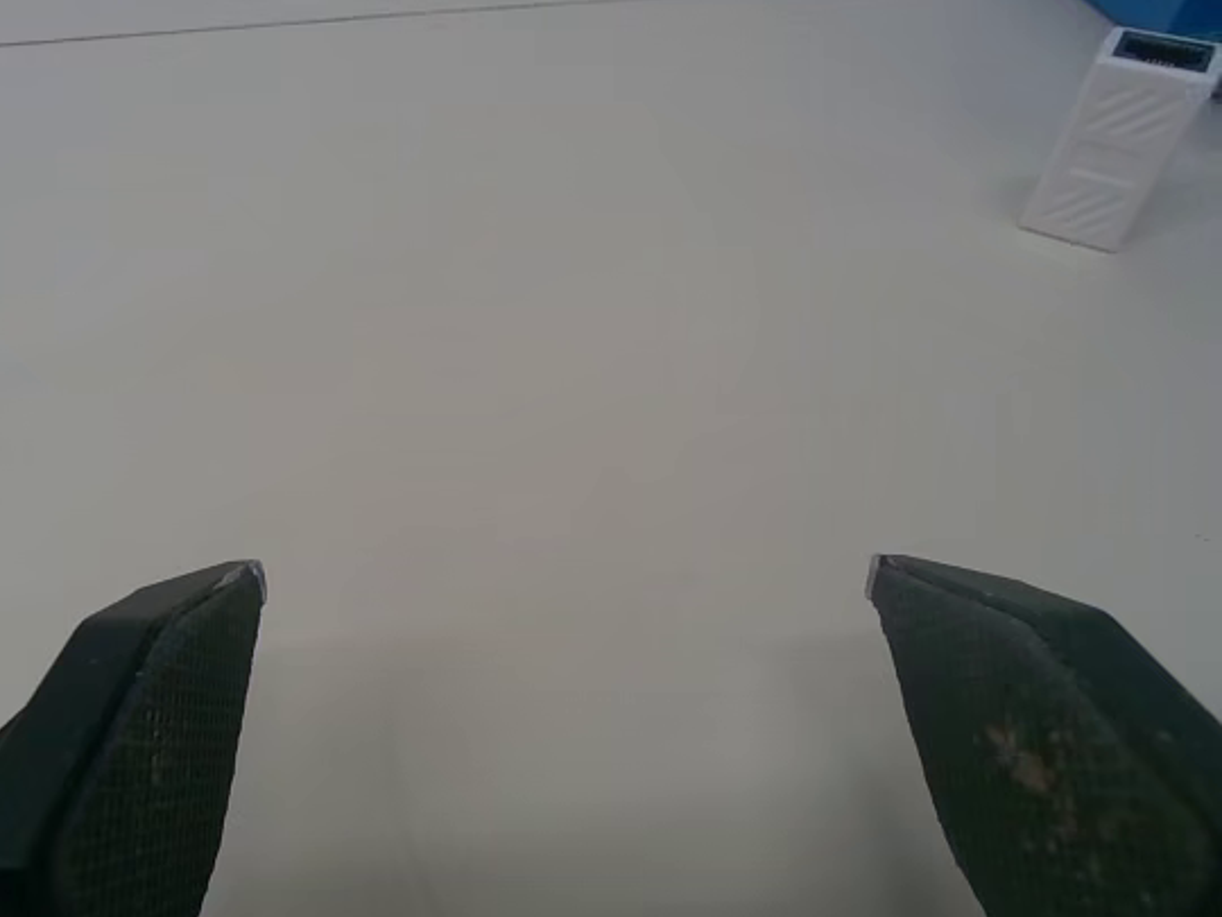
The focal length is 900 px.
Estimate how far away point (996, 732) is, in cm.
7.6
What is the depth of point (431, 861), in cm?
11.1
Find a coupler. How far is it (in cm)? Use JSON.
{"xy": [1119, 139], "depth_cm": 19.1}
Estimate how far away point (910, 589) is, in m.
0.094
